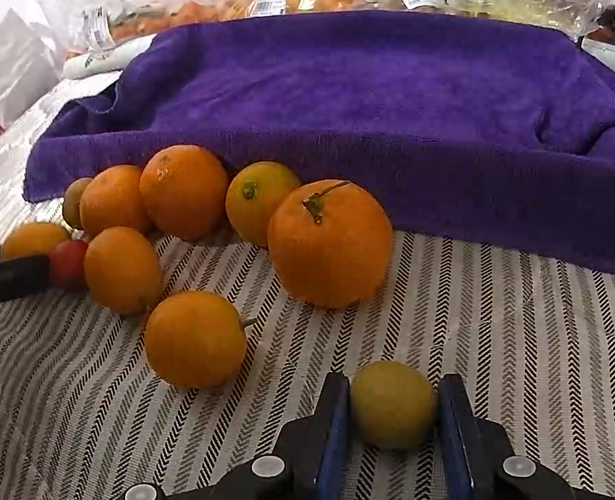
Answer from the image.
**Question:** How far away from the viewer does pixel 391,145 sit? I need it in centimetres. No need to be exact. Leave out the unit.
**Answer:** 16

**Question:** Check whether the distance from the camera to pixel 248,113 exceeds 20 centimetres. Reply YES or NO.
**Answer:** YES.

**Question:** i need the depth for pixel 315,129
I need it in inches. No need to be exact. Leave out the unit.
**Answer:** 7

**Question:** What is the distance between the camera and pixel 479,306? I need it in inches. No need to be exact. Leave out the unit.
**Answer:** 5

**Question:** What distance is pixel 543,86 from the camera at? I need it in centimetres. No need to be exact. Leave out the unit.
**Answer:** 23

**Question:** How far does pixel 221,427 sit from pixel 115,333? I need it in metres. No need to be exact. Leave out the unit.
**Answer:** 0.07

